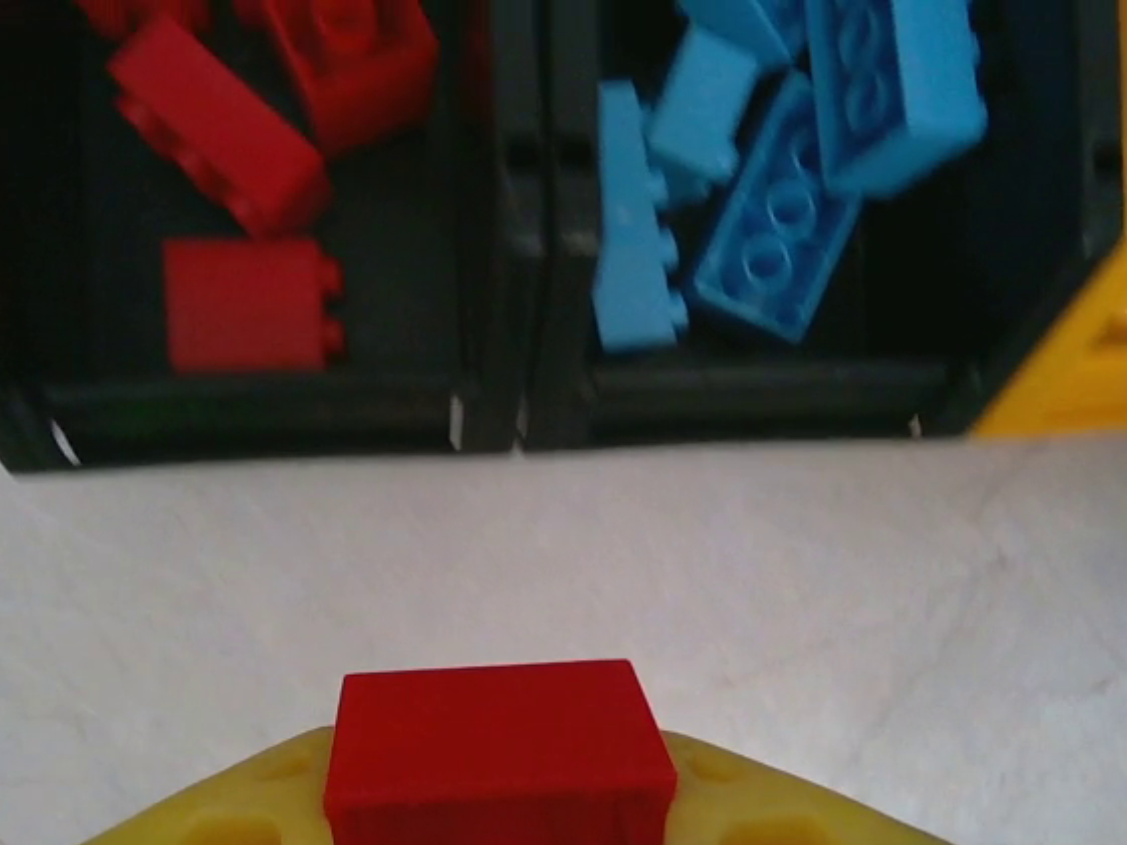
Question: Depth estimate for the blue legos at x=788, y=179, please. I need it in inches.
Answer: 8.3 in

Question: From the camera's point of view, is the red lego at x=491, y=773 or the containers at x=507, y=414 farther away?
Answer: The containers

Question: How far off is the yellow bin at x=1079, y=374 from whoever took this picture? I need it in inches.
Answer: 7.9 in

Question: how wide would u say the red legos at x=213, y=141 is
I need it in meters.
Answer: 0.025 m

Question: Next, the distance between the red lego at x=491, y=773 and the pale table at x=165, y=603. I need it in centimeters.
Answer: 17.4 cm

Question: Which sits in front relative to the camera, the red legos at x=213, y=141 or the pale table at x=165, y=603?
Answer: The red legos

